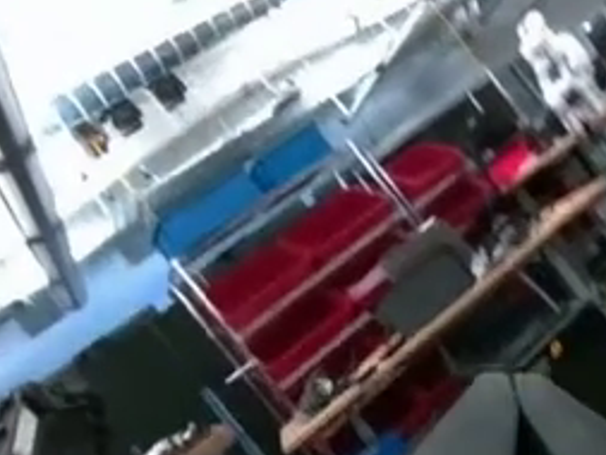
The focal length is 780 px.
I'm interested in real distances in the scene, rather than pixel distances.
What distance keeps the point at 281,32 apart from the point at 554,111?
180.7cm

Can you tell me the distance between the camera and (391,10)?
200.74 inches

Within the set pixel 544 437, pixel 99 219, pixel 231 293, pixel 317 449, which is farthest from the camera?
pixel 99 219

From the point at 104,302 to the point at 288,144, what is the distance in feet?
4.72

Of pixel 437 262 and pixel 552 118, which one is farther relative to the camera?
pixel 552 118

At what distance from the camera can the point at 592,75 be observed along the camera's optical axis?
381.5 cm

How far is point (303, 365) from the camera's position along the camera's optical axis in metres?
3.72

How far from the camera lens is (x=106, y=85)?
4.59 metres

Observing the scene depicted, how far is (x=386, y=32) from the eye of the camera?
16.651 ft

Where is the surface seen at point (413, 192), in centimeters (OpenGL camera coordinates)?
(59.9, 18.6, -413.7)

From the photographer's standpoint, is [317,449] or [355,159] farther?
[355,159]

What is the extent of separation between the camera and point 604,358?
8.652 ft

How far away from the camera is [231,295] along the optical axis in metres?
3.96

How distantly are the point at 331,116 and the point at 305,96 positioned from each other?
1.090 ft

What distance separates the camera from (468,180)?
4.19 meters

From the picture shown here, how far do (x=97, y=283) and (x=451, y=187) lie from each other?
2.17 metres

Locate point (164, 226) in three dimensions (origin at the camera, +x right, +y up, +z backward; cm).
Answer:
(-71.9, 0.1, -436.7)

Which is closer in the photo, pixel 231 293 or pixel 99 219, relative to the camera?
pixel 231 293

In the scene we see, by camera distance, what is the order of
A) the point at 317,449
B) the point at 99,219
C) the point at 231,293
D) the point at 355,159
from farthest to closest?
the point at 99,219, the point at 355,159, the point at 231,293, the point at 317,449

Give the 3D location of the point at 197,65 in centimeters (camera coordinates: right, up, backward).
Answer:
(-59.4, 95.2, -482.4)

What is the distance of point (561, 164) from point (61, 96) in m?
2.69

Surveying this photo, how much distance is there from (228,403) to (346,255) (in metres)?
0.92

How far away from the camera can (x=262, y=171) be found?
4458mm
